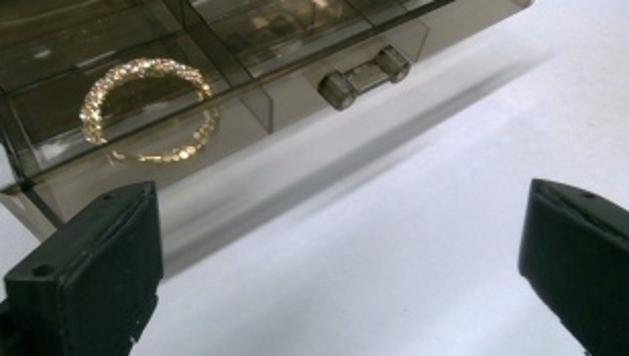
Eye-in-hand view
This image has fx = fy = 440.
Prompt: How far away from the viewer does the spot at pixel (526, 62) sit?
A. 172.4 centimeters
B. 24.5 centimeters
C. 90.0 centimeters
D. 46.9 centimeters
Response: B

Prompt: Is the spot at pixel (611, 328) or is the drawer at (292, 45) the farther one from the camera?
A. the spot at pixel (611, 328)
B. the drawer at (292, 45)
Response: B

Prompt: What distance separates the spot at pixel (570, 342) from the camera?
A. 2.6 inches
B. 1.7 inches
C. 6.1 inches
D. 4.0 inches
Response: C

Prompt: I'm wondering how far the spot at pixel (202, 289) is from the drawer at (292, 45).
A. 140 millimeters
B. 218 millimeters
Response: A

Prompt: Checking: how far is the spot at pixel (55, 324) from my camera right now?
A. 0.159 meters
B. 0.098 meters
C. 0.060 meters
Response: C

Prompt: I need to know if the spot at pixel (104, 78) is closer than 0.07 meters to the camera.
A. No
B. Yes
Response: A

